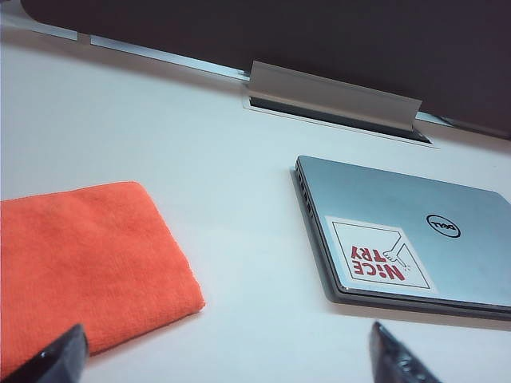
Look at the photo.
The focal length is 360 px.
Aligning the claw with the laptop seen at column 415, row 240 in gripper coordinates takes 17.0 centimetres right and 15.3 centimetres down.
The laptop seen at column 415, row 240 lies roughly 33.9 centimetres from the fingertips.
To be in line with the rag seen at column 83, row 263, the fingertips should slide 12.1 centimetres left.
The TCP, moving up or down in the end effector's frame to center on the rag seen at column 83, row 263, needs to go 9.3 centimetres down.
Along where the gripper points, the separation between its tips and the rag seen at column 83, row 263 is 13.9 centimetres.
